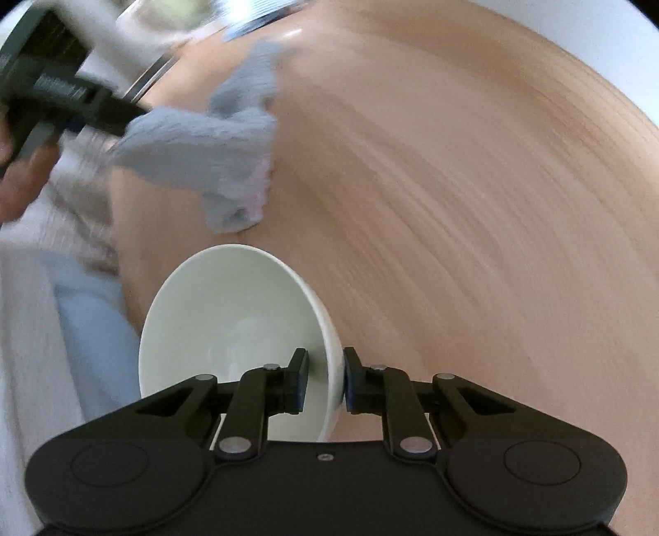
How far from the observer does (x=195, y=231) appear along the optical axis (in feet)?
0.78

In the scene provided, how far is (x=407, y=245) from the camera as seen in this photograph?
0.17 m

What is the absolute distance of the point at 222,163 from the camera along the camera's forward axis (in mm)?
158

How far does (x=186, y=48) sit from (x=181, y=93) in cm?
18.9

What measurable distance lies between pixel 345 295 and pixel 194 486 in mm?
141

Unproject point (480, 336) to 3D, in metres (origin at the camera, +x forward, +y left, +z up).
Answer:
(0.142, -0.077, -0.024)

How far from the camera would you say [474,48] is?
0.18m

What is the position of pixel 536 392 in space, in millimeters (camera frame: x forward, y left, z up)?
(124, -105, -52)

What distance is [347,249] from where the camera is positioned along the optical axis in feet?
0.59

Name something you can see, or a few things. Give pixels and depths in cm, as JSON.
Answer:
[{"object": "wooden table", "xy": [453, 205], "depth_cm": 16.2}, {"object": "white bowl", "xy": [231, 330], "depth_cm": 16.5}]

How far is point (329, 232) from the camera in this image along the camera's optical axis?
18.8cm

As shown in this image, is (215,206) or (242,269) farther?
(215,206)

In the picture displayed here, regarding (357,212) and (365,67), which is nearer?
(357,212)

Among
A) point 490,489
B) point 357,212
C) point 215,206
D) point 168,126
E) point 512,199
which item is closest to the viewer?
point 490,489

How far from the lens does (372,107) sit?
198mm

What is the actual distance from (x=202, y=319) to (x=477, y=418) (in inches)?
5.67

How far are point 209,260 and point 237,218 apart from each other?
0.250ft

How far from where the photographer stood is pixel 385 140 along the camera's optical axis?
0.19 m
